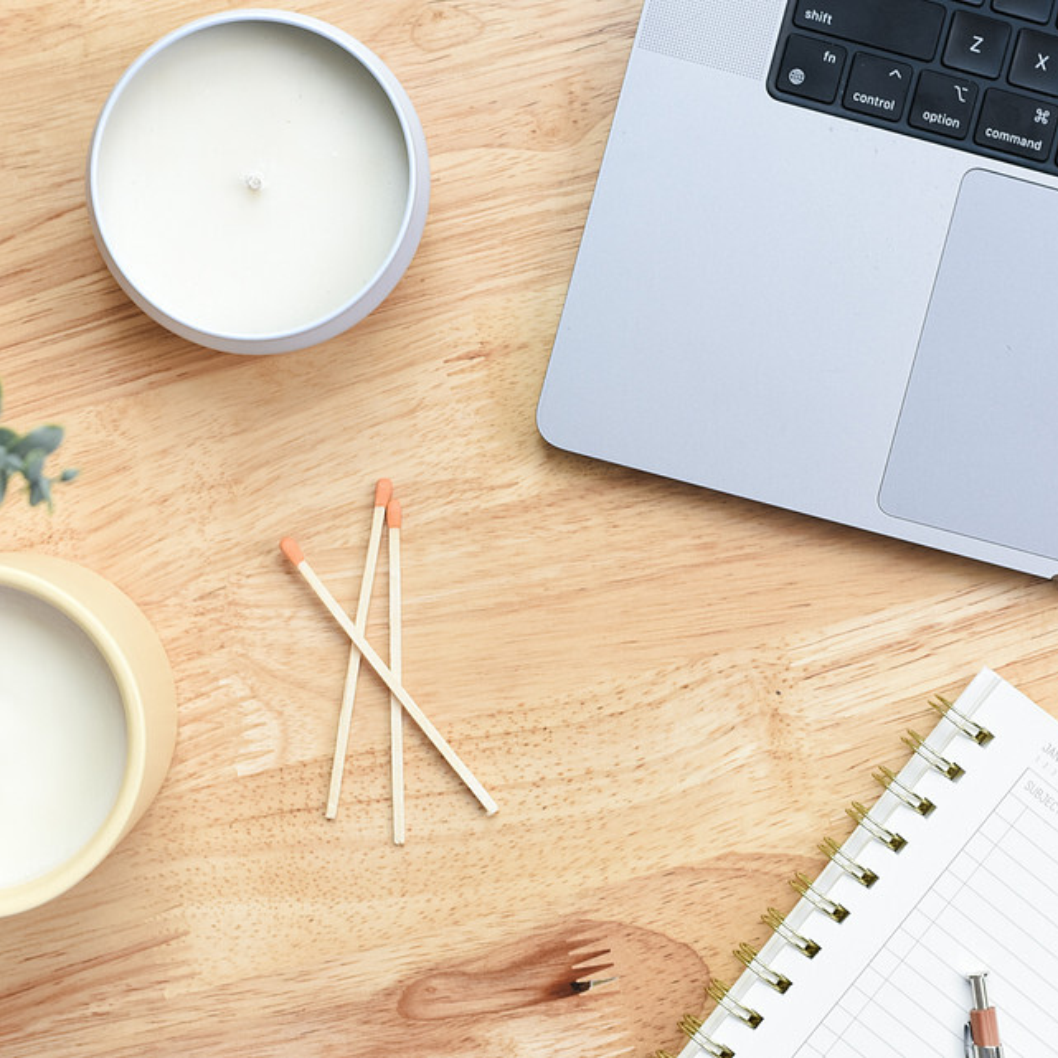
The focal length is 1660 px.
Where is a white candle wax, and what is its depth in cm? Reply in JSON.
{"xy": [251, 179], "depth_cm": 45.7}
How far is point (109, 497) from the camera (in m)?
0.492
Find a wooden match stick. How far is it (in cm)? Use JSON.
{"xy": [393, 700], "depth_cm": 49.3}
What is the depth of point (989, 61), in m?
0.468
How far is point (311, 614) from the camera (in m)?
0.496
